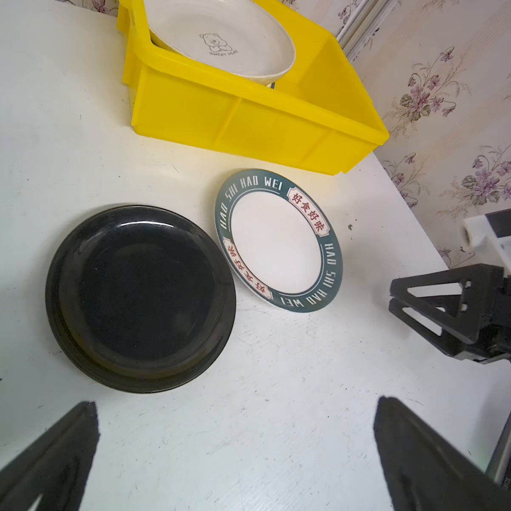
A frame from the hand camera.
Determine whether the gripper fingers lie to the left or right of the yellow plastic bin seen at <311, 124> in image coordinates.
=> left
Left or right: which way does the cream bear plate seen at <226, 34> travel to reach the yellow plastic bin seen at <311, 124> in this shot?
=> right
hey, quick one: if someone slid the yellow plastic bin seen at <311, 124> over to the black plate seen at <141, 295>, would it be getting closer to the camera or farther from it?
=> closer
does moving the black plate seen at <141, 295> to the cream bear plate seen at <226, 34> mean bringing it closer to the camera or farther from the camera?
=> farther
